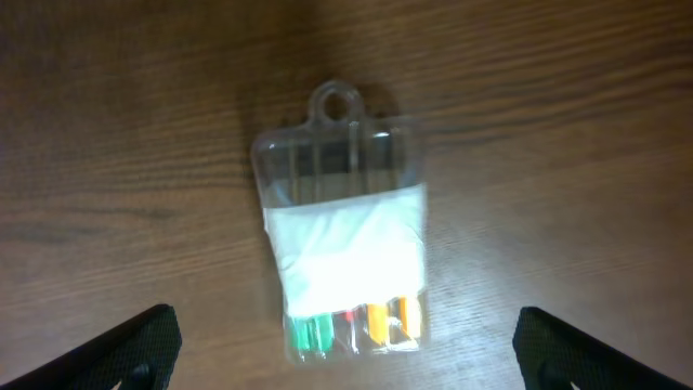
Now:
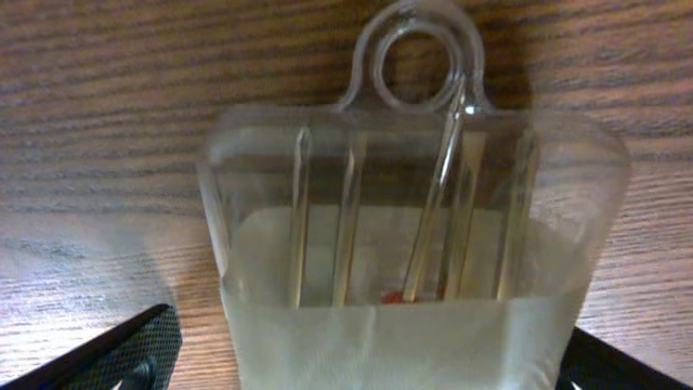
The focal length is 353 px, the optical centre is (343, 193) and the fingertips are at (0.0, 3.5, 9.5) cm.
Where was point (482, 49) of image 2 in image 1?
[364, 99]
